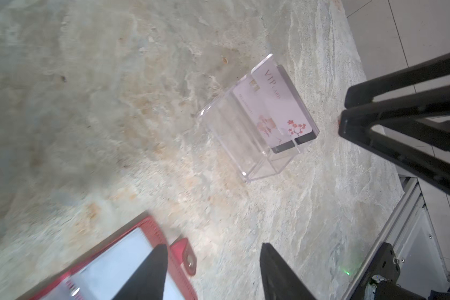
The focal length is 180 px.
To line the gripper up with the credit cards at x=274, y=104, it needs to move 7.2 centimetres right.
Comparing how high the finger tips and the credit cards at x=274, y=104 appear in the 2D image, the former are lower.
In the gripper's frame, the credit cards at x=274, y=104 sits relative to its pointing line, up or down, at 3.9 centimetres up.
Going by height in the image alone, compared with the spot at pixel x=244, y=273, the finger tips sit higher.
